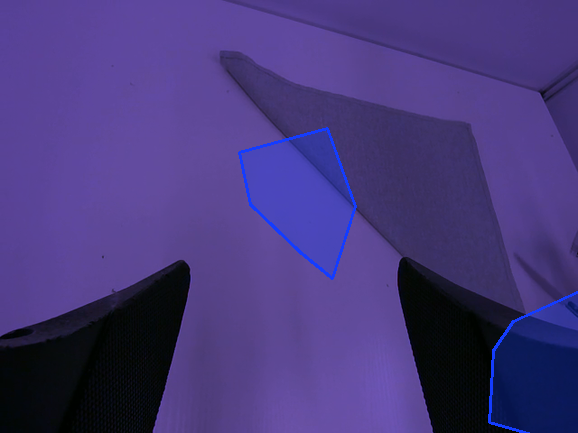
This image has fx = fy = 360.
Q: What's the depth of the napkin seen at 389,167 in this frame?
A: 56.1 cm
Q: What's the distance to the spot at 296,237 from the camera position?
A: 45.1 cm
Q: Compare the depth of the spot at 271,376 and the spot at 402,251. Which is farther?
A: the spot at 402,251
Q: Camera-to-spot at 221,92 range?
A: 50.4 cm
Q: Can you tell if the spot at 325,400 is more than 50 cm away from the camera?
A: no
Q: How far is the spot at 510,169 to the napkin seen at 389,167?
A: 29.5 cm
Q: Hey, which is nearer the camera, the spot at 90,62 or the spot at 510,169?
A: the spot at 90,62
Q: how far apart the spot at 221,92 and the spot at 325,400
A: 42.0 cm
